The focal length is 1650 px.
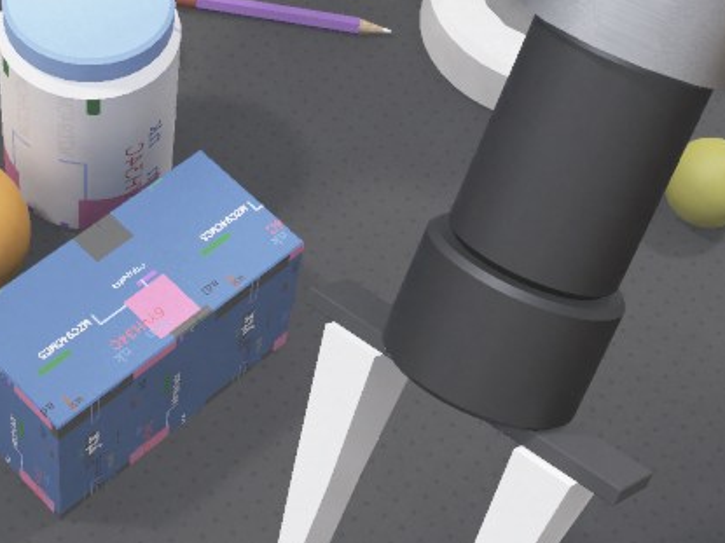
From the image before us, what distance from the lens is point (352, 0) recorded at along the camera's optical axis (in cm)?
86.0

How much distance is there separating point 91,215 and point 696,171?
0.918 feet

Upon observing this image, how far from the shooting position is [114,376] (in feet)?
2.057

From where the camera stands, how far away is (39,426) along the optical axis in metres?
0.627

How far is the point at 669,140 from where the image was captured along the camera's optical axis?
468mm

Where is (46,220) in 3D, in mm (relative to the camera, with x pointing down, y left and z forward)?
(-23, 146, 758)

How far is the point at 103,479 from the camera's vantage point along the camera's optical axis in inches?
26.87

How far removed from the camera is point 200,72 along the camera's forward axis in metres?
0.819

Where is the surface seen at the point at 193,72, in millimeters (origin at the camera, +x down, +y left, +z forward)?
(-99, 84, 819)

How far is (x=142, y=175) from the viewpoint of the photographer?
734mm

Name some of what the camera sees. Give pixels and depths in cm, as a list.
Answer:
- ball (711, 184): 77.4 cm
- pencil (275, 13): 83.7 cm
- jar (86, 77): 66.7 cm
- box (126, 330): 63.9 cm

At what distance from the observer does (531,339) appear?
47.9 cm

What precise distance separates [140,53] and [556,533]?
273 mm

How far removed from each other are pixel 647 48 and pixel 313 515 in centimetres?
19.6
